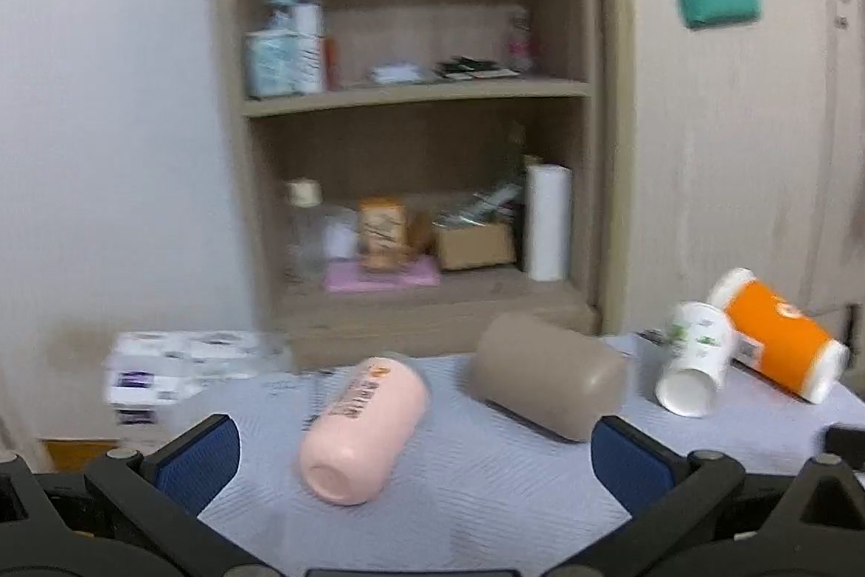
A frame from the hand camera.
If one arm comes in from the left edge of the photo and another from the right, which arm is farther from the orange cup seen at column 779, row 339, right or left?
left
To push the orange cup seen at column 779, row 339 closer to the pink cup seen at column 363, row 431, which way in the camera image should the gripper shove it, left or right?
left
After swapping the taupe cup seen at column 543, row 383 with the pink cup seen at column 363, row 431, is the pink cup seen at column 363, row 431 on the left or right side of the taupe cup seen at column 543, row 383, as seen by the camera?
right
